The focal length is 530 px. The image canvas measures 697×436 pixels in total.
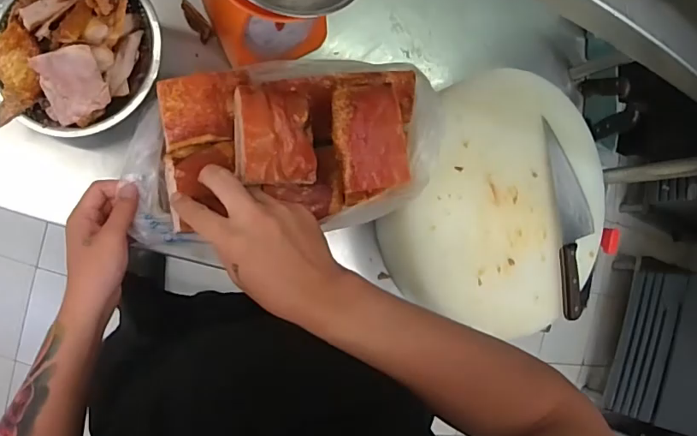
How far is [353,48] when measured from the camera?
0.727 metres

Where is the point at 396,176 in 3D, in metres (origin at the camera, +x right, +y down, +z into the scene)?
(0.049, -0.040, 0.529)

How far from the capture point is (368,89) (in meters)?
0.512

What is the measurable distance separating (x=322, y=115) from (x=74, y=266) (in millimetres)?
299

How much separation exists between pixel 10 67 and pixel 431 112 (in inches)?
17.97

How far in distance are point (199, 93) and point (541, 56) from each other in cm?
61.8

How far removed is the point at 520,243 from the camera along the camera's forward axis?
70.4 cm

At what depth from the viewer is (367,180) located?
0.530 m

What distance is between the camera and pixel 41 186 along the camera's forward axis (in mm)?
578

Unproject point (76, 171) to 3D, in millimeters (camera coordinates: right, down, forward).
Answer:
(-334, -53, 588)

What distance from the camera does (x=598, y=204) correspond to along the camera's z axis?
76.4cm

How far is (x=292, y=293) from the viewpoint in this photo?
0.436 meters

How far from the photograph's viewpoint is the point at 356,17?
28.55 inches

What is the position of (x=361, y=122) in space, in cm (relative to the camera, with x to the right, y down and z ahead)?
(1.4, -9.3, 51.9)

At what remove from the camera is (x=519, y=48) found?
32.65 inches
